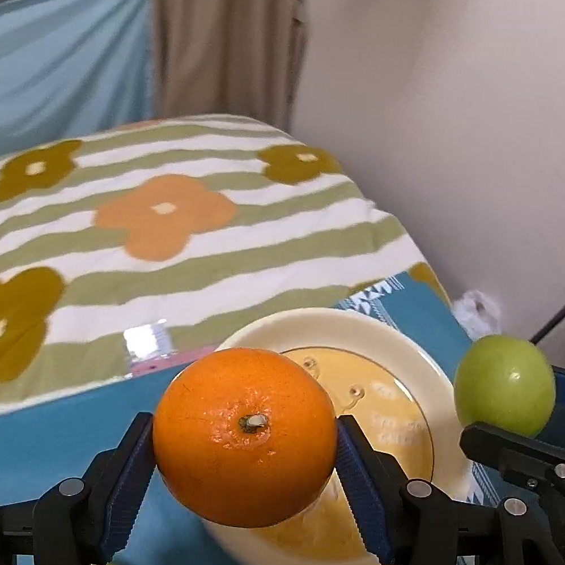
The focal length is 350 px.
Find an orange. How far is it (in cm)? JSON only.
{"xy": [245, 444], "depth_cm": 8.7}
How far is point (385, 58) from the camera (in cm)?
68.8
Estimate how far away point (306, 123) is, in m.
1.11
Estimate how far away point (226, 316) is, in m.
0.54
